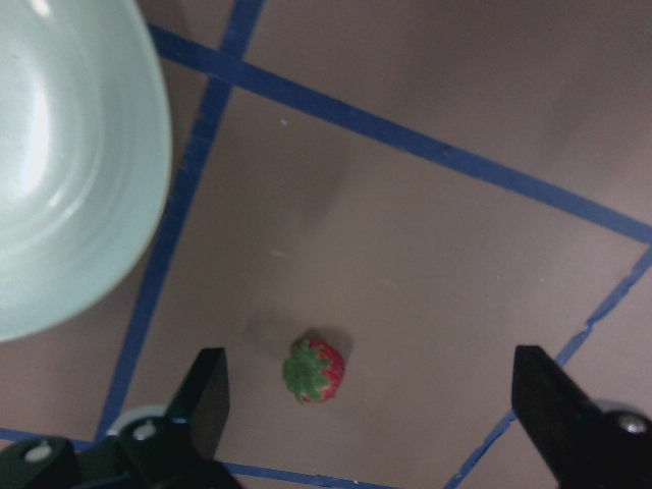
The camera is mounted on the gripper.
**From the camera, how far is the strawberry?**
23.7 cm

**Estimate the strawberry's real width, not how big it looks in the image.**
3.1 cm

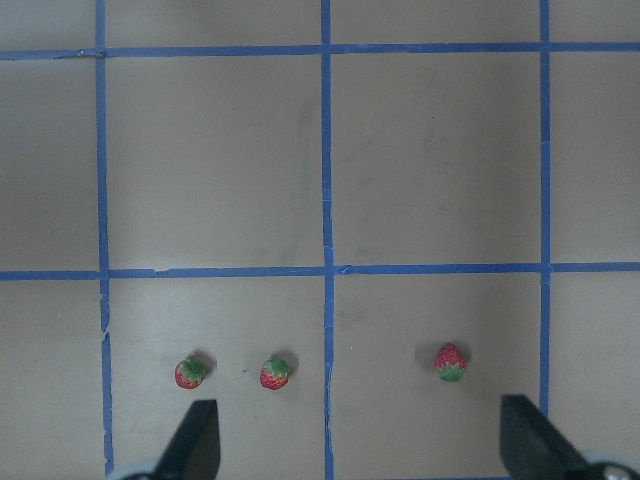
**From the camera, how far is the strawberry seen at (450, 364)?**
48.4 cm

